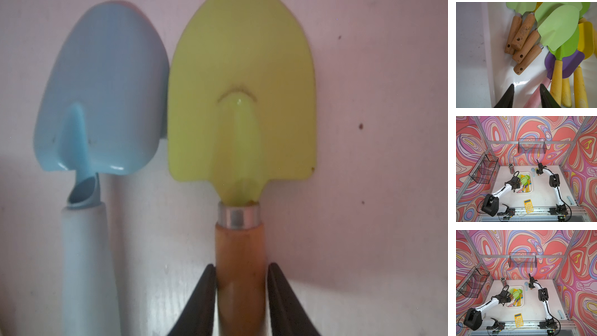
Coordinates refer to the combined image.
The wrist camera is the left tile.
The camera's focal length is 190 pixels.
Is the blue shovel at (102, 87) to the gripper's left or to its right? My answer: left.
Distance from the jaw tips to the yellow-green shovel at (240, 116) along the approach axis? 0.6 inches in the pointing direction.
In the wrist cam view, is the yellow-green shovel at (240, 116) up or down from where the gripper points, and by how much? Go 2.8 inches up.
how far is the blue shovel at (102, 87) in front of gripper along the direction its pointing 1.2 inches more.
